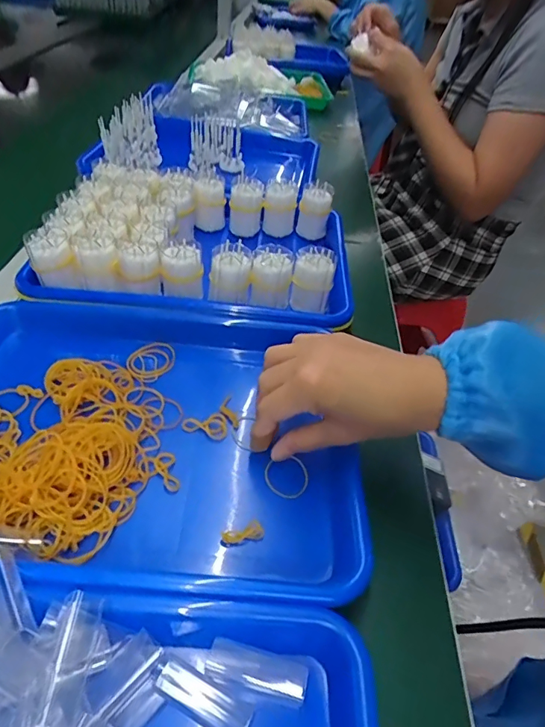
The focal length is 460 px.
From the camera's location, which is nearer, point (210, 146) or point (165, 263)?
point (165, 263)

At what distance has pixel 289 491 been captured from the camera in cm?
34.1

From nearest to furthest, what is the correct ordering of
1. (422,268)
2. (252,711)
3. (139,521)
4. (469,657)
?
(252,711) → (139,521) → (469,657) → (422,268)

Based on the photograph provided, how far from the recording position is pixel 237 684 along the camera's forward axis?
0.25 meters

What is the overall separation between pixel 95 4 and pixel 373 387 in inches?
67.64

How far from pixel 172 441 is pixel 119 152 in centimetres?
46.0

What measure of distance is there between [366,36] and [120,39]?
1.15 metres

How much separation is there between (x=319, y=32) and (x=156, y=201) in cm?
156.3

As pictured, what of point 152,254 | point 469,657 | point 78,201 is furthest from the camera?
point 469,657

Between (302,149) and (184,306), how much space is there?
0.45m

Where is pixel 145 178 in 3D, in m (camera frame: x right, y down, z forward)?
(-0.148, -0.215, 0.538)

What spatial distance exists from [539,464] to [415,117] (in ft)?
2.38

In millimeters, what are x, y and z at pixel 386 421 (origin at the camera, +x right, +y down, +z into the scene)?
(73, 37, 297)

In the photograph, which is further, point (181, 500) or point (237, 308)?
point (237, 308)

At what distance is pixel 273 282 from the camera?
1.449 feet

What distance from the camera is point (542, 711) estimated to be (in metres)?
0.31

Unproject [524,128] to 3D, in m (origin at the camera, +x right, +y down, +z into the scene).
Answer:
(0.399, -0.373, 0.733)

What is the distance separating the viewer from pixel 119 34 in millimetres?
1540

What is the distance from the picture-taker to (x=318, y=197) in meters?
0.56

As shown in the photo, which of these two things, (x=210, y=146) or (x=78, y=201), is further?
(x=210, y=146)

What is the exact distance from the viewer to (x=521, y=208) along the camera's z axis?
856mm

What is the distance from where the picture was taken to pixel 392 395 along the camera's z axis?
29.3cm

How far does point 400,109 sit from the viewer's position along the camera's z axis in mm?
830
